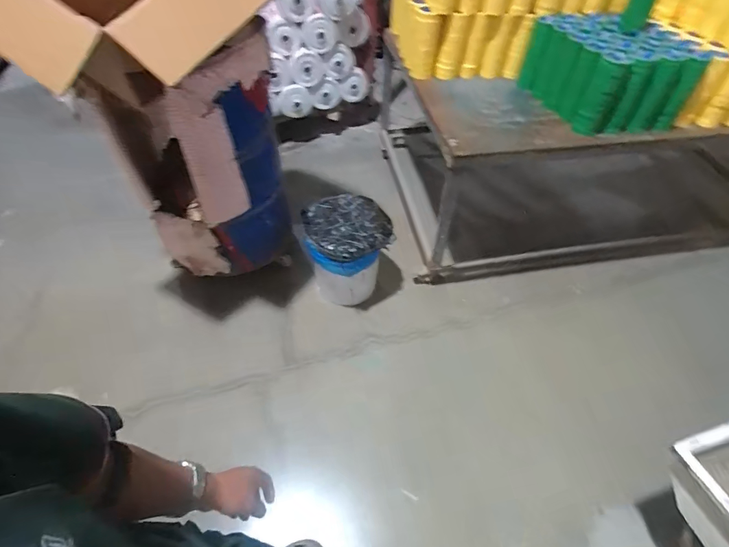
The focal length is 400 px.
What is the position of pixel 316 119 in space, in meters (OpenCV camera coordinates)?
(-0.303, -0.965, 2.514)

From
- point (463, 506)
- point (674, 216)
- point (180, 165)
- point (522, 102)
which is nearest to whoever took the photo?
point (463, 506)

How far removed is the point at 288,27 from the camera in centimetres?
206.6

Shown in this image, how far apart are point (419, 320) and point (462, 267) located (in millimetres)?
341

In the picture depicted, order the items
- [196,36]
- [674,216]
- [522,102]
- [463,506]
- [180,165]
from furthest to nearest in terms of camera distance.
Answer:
[674,216], [180,165], [522,102], [463,506], [196,36]

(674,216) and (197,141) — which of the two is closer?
(197,141)

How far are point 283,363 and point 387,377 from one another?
17.07 inches

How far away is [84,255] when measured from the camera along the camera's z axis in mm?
1890

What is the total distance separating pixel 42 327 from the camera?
64.60 inches

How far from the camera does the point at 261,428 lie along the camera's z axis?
142.9 cm

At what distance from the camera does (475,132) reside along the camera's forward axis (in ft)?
5.009

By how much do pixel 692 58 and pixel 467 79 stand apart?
0.768 meters

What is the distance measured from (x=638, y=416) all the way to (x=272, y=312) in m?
1.345

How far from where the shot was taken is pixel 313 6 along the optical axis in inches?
79.34

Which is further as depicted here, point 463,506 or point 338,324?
point 338,324

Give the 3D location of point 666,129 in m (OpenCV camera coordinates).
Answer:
(1.143, -0.545, 1.521)

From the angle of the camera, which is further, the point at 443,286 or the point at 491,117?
the point at 443,286

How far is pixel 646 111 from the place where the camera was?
57.23 inches

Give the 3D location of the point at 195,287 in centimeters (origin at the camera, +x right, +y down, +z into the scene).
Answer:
(-77.8, 6.5, 184.6)

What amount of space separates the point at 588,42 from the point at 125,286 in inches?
83.10

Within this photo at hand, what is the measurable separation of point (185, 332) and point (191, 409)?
0.372m

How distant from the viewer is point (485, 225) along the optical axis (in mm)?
2294

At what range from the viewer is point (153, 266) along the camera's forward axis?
1864 mm
